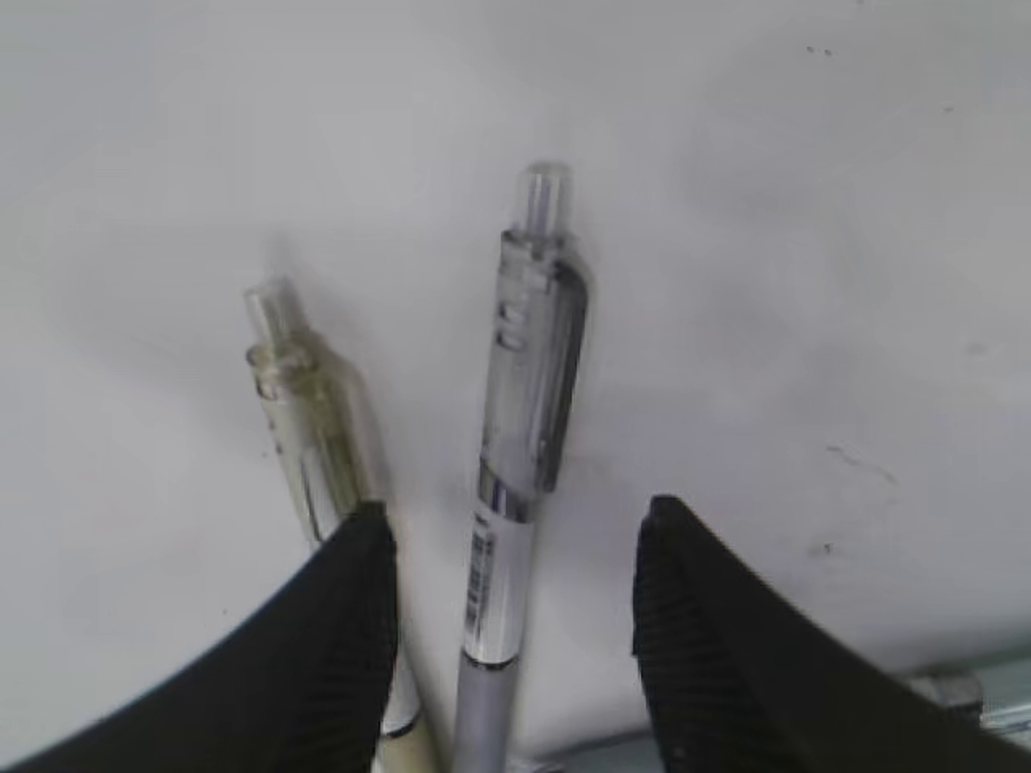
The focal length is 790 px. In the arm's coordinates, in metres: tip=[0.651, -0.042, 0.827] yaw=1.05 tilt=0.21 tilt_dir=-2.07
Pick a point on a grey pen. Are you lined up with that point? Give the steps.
Grey pen: pixel (519, 532)
Going straight down, the gripper lands at: (535, 442)
Error right in the image ≈ -0.003 m
Error up in the image ≈ -0.018 m
Image right, in the arm's axes = (cos(yaw), sin(yaw)) = (cos(1.05), sin(1.05)) = (0.498, 0.867)
Image up, in the arm's axes = (-sin(yaw), cos(yaw)) = (-0.867, 0.498)
Move = error right · image right + error up · image up = -0.003 · (0.498, 0.867) + (-0.018) · (-0.867, 0.498) = (0.014, -0.012) m
Goal = tip + move = (0.651, -0.042) + (0.014, -0.012) = (0.665, -0.054) m
Length of the move = √(0.014² + (-0.012)²) = 0.018 m
Lined up (within 0.02 m)? 0.018 < 0.02, so yes
